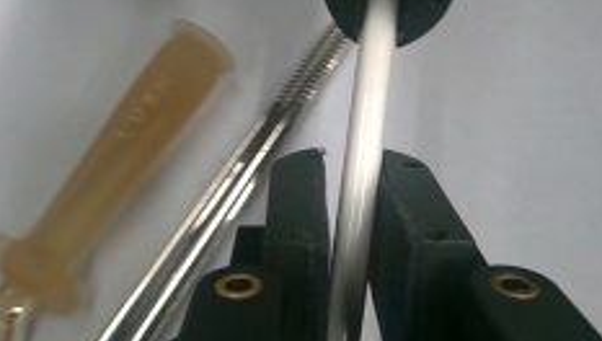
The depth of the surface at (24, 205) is 147 mm.
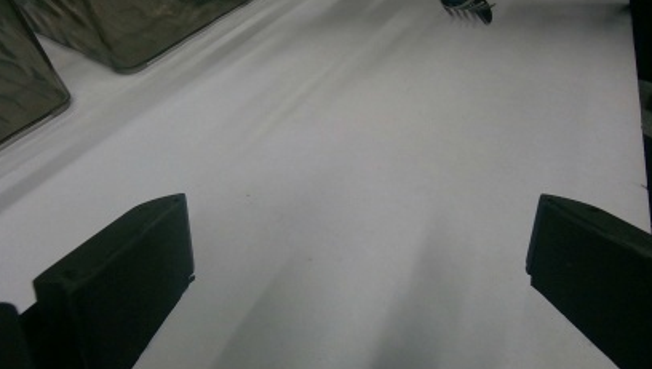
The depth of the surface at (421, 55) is 226 mm.
